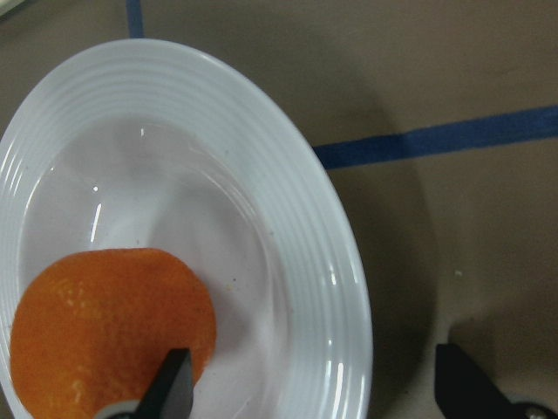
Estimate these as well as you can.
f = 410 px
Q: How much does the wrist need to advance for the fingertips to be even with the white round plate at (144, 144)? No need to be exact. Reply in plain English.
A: About 3 cm along the axis.
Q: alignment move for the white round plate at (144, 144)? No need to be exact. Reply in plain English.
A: 7 cm to the left and 8 cm up, then it's aligned.
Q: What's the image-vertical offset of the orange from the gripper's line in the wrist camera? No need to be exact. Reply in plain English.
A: Roughly 2 cm up.
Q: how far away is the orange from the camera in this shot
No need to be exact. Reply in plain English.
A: Depth: 13 cm.
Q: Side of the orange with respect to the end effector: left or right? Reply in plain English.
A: Should be left.
